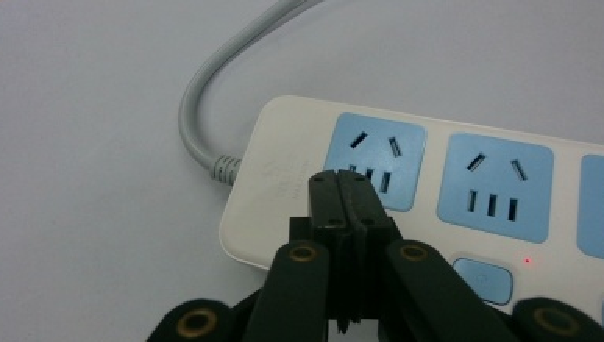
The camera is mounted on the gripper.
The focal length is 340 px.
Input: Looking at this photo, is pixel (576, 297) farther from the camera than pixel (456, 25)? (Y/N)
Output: N
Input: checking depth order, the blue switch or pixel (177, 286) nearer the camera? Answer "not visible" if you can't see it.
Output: the blue switch
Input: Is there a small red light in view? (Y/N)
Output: Y
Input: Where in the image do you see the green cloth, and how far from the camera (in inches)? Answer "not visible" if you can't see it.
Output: not visible
